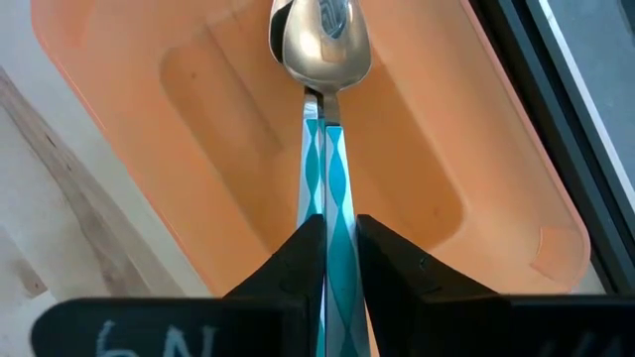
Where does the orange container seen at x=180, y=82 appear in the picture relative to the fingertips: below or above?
above
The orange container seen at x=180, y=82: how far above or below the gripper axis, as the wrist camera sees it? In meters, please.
0.042 meters up
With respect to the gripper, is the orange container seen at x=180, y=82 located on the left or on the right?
left
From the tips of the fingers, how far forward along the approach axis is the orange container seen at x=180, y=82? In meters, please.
0.079 meters
